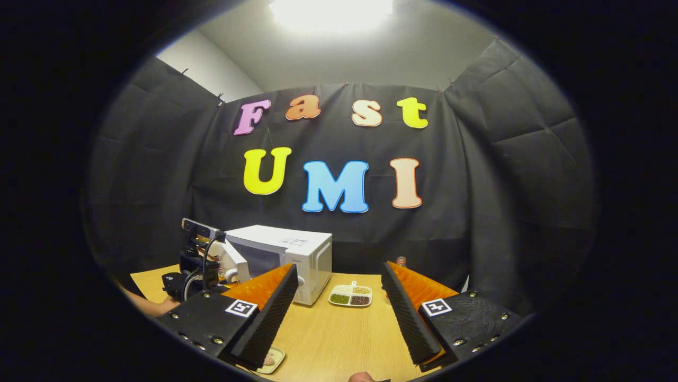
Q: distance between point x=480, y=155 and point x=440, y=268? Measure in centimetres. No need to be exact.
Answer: In the real scene, point x=480, y=155 and point x=440, y=268 are separated by 71 cm, point to point.
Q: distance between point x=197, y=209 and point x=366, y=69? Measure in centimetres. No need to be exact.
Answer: In the real scene, point x=197, y=209 and point x=366, y=69 are separated by 259 cm, point to point.
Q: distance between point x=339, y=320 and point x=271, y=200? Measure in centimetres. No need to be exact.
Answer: In the real scene, point x=339, y=320 and point x=271, y=200 are separated by 77 cm, point to point.
